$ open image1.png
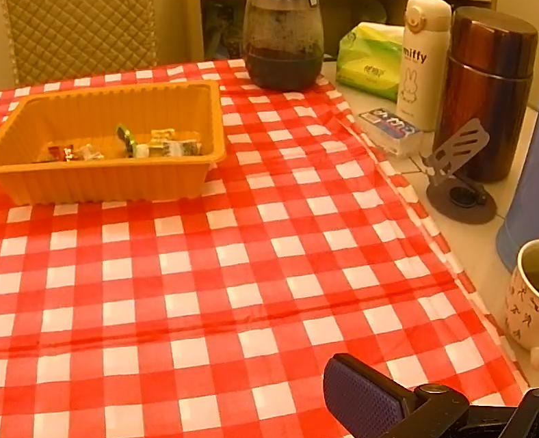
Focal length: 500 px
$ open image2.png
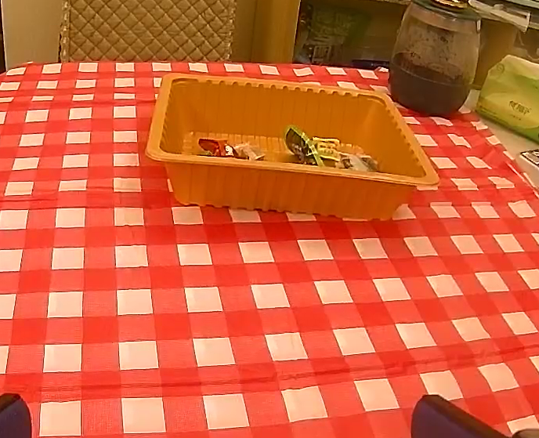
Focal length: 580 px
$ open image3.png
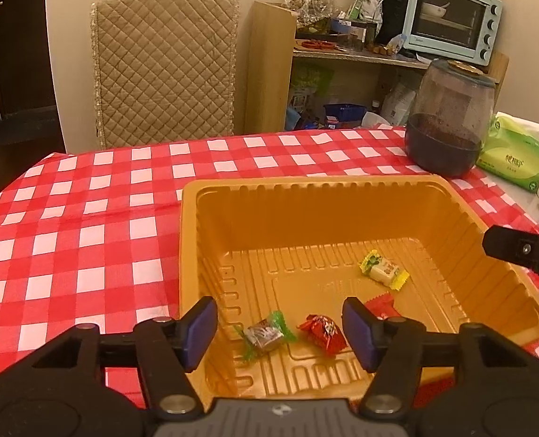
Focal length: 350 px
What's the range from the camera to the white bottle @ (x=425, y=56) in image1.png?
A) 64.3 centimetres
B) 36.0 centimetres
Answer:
A
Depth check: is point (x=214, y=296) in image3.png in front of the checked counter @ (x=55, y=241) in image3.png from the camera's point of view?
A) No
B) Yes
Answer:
B
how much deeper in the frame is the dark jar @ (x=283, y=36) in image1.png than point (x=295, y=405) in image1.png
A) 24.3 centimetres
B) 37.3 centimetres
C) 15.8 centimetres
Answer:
B
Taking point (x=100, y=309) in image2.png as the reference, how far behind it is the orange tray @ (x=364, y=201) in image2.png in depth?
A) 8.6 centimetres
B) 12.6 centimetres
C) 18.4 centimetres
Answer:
B
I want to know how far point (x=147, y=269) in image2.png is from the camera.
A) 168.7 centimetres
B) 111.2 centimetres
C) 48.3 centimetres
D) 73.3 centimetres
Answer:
C
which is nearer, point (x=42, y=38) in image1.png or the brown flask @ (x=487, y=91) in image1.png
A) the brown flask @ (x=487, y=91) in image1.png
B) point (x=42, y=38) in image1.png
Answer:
A
